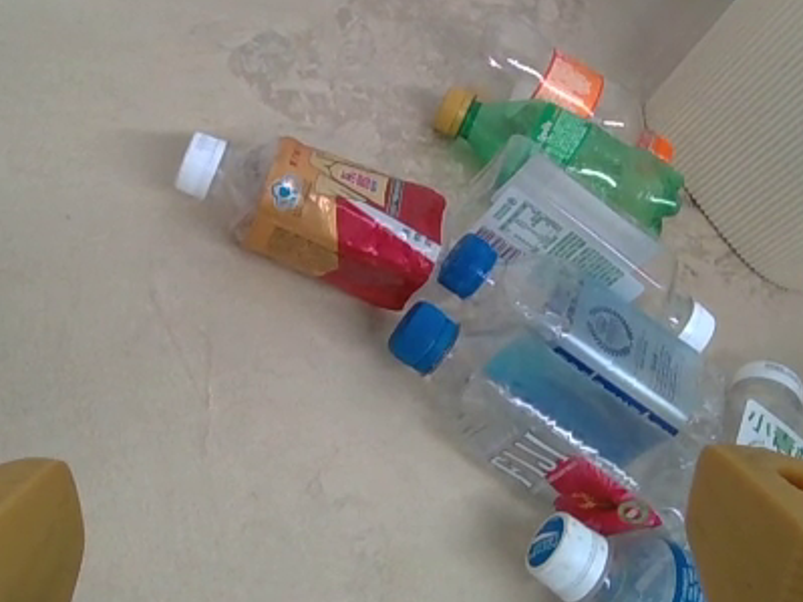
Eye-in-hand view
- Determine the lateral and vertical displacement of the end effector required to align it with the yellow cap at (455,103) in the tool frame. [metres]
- The alignment correction needed for the yellow cap at (455,103) in the gripper frame is 0.051 m right and 0.094 m down.
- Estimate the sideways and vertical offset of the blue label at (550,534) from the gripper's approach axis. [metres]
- The in-plane displacement from the gripper axis to the blue label at (550,534) amounts to 0.076 m right and 0.206 m down.
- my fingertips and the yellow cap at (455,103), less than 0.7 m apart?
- yes
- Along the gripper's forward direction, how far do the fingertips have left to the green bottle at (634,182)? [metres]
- 0.373 m in the pointing direction.
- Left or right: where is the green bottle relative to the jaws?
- Right for the green bottle.
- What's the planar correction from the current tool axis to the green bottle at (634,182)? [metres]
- Move the gripper 0.161 m right and 0.132 m down.
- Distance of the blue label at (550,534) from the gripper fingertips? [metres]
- Roughly 0.278 m.
